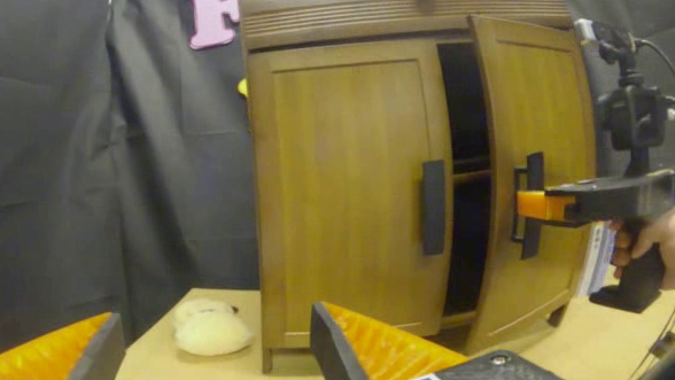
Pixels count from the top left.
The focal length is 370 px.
Q: How long would a straight line from the surface at (56, 80) to the surface at (175, 26) be?
A) 29 cm
B) 73 cm
C) 115 cm
D) 46 cm
A: D) 46 cm
Q: Which is nearest the camera out of the surface at (175, 26) and the surface at (56, 80)?
A) the surface at (175, 26)
B) the surface at (56, 80)
A: B) the surface at (56, 80)
Q: What's the range from the camera to the surface at (93, 103)?
A) 94 cm
B) 194 cm
A: A) 94 cm
Q: Who's closer to the camera, the surface at (109, 181) or the surface at (356, 133)?
A) the surface at (109, 181)
B) the surface at (356, 133)
A: B) the surface at (356, 133)
